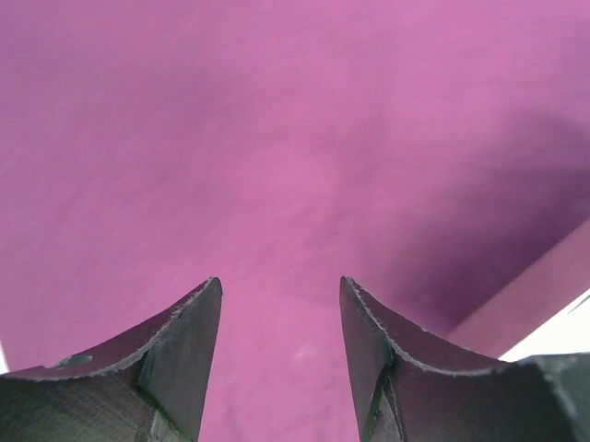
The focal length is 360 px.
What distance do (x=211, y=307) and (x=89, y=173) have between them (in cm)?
19.7

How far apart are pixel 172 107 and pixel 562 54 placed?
286 mm

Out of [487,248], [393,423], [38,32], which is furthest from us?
[487,248]

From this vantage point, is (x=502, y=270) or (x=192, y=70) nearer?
(x=192, y=70)

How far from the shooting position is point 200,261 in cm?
29.2

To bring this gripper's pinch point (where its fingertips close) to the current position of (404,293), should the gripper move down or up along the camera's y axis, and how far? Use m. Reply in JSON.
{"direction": "down", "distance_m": 0.036}

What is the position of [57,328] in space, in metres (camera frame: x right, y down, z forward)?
(-0.208, 0.089, 0.303)

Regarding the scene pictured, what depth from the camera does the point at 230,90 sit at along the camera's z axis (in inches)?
9.99

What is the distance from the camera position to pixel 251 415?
344mm

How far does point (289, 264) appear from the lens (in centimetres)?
29.8

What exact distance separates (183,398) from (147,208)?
20.7 centimetres

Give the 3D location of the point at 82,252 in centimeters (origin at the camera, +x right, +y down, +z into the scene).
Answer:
(-17.4, 2.3, 28.4)

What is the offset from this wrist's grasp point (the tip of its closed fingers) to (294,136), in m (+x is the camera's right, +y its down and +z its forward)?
(0.003, -0.089, 0.119)

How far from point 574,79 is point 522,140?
0.180 feet

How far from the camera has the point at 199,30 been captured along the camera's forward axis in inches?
9.48

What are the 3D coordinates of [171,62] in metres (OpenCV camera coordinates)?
(-0.090, -0.112, 0.245)

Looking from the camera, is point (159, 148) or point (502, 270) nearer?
point (159, 148)

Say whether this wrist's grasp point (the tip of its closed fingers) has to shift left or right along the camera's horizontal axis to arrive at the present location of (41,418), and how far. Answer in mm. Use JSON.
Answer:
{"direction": "left", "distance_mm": 26}

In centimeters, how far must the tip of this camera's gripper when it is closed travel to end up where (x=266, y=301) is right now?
16.6

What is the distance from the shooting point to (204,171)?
0.886ft

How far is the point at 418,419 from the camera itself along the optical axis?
59 mm

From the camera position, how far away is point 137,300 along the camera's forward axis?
300 mm

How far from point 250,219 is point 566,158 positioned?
0.26m

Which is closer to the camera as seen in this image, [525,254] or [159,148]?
[159,148]

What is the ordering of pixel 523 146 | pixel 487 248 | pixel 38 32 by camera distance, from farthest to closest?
pixel 487 248 → pixel 523 146 → pixel 38 32

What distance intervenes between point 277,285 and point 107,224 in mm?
143

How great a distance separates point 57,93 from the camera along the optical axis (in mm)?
247
